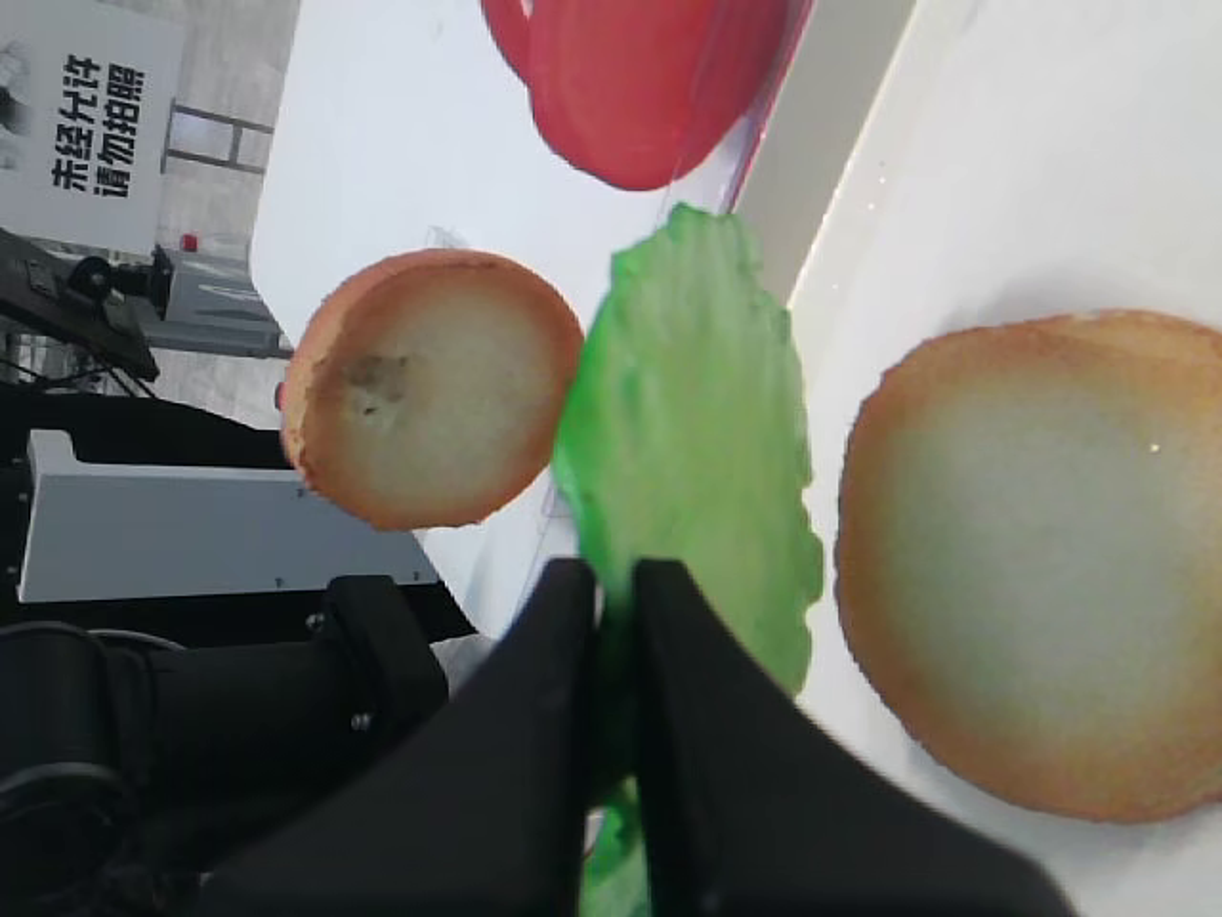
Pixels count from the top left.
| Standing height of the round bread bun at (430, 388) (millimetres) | 100 |
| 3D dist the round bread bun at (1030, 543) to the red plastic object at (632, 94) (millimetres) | 140 |
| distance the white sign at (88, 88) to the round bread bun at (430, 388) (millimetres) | 2361 |
